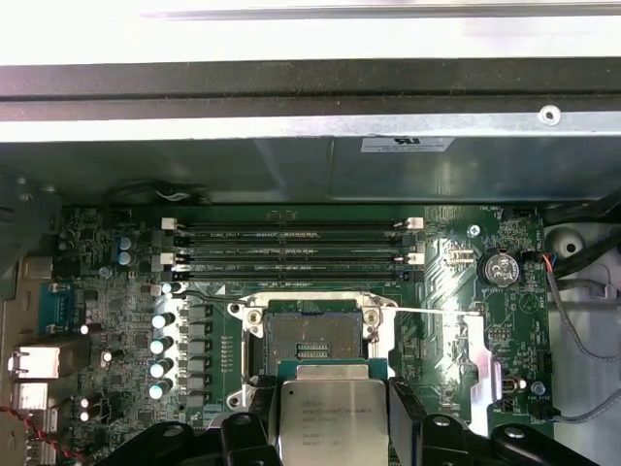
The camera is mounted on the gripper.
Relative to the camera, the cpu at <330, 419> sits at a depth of 5.6 inches.
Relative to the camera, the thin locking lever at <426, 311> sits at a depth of 8.8 inches.
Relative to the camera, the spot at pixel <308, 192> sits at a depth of 8.2 inches.
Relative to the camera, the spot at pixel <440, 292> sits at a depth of 9.1 inches.
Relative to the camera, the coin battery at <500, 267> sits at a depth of 9.0 inches.
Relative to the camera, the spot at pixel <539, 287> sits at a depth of 9.1 inches.
